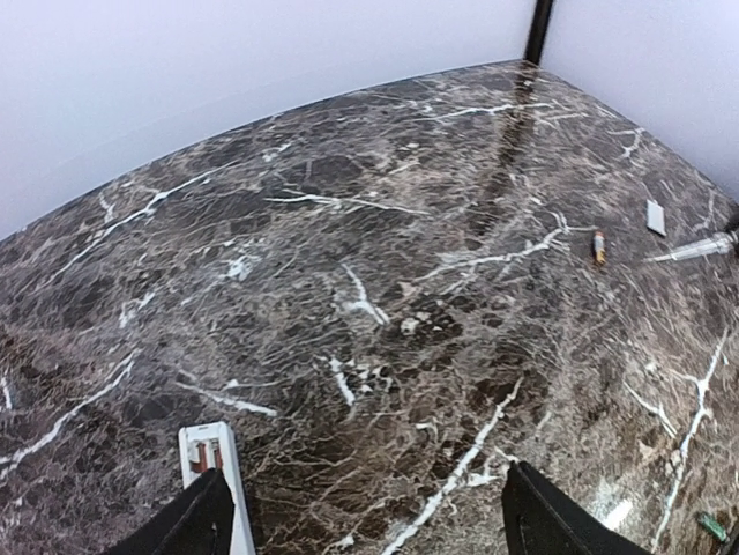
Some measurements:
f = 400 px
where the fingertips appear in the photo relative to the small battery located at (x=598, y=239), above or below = below
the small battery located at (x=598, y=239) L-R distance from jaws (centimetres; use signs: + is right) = 24.6
